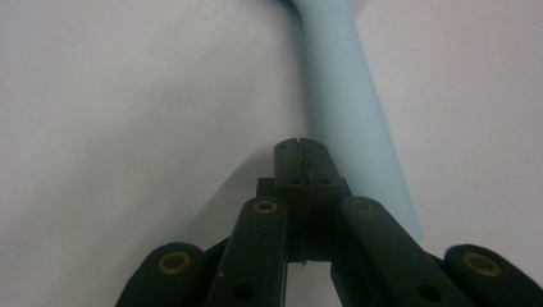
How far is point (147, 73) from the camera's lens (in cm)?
12.2

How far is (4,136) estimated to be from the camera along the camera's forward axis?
0.114 m

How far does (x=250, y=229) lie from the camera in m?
0.063

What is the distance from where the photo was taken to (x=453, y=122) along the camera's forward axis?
0.414ft

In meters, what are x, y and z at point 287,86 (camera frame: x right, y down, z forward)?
(0.007, -0.030, 0.125)

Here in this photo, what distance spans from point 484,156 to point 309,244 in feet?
0.326

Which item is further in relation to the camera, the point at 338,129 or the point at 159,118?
the point at 159,118

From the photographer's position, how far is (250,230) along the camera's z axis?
0.205ft

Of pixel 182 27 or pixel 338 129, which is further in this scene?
pixel 182 27

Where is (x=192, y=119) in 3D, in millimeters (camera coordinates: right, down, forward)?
(-34, -15, 120)

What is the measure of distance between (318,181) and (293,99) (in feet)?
0.183

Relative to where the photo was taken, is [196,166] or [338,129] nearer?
[338,129]

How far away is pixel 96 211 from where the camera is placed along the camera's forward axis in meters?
0.111

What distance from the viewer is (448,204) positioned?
0.119 meters

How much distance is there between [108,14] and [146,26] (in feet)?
0.061

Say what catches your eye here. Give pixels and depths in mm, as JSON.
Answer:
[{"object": "blue handle", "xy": [345, 96], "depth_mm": 96}]

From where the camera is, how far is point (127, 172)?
0.375 feet

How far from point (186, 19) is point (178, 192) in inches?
3.12
